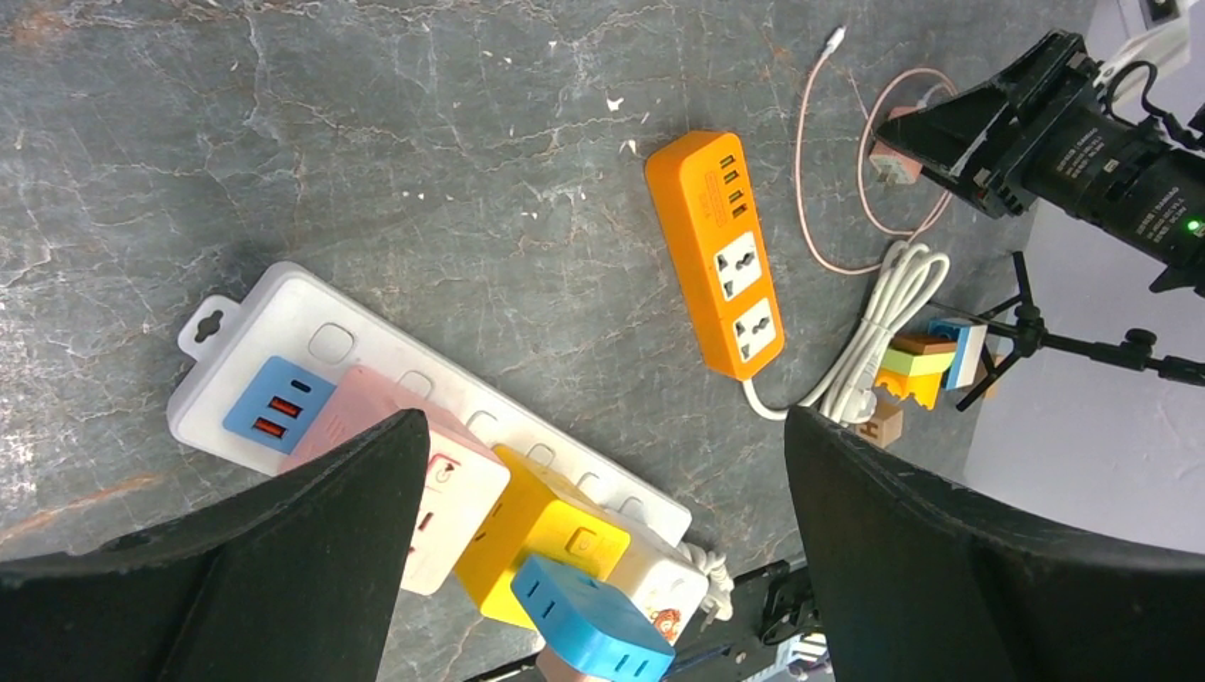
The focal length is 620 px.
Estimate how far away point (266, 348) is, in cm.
23.6
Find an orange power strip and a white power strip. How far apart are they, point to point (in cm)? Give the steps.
Orange power strip: pixel (696, 171), depth ≈ 33.9 cm
White power strip: pixel (294, 320), depth ≈ 23.9 cm
Difference in the image plane ≈ 19.1 cm
Depth difference = 33.9 - 23.9 = 10.0 cm
Total distance = √(difference in the image plane² + depth difference²) = √(19.1² + 10.0²) = 21.6 cm
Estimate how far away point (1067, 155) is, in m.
0.374
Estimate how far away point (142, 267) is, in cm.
23.1
